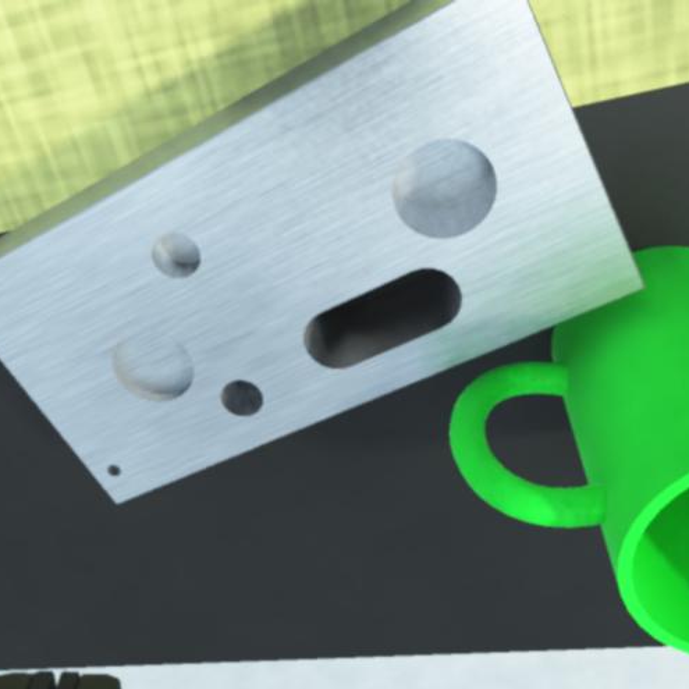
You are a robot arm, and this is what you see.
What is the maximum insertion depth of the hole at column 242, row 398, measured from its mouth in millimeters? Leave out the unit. 16
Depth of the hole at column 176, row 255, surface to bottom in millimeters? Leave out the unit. 11
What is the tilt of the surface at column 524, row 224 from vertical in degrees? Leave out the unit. 90
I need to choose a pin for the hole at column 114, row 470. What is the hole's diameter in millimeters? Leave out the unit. 5
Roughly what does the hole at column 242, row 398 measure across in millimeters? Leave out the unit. 14
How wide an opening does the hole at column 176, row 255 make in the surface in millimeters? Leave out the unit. 14
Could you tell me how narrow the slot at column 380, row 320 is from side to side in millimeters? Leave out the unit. 20
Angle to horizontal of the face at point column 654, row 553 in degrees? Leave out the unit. 90
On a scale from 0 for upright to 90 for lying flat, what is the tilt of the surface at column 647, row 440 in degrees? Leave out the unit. 0
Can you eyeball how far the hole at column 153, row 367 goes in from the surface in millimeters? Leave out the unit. 5
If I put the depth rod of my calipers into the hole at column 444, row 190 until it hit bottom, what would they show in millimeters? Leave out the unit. 23
